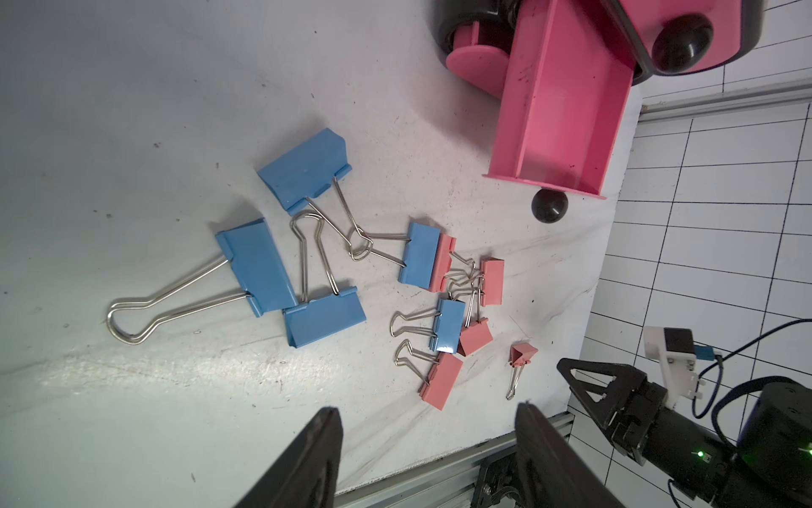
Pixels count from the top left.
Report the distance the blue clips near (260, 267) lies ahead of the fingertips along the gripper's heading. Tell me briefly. The blue clips: 8.0 cm.
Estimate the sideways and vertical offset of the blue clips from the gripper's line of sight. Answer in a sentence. The move is 9.0 cm to the left and 0.8 cm up.
